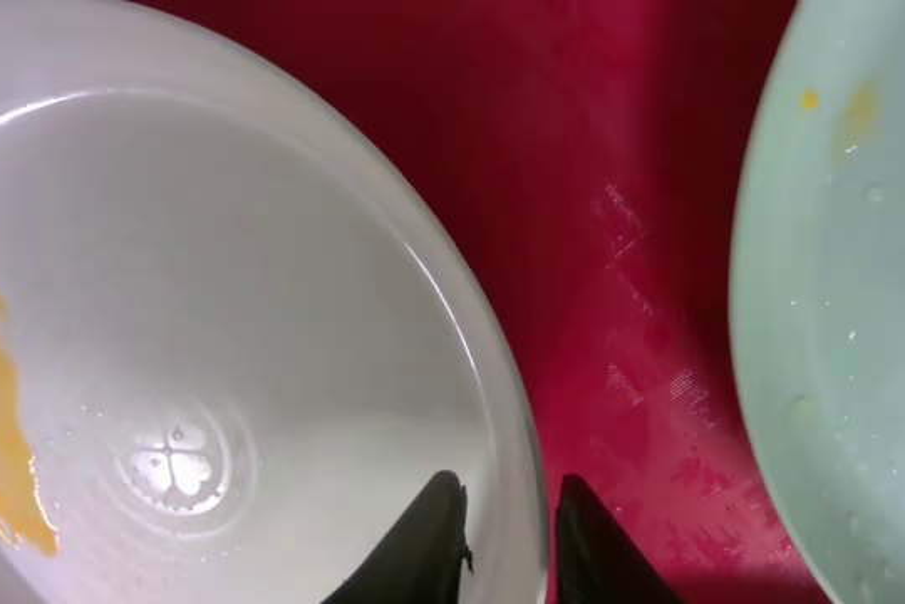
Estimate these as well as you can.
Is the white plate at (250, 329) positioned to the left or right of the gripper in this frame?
Easy: left.
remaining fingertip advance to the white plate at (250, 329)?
2.7 centimetres along the approach axis.
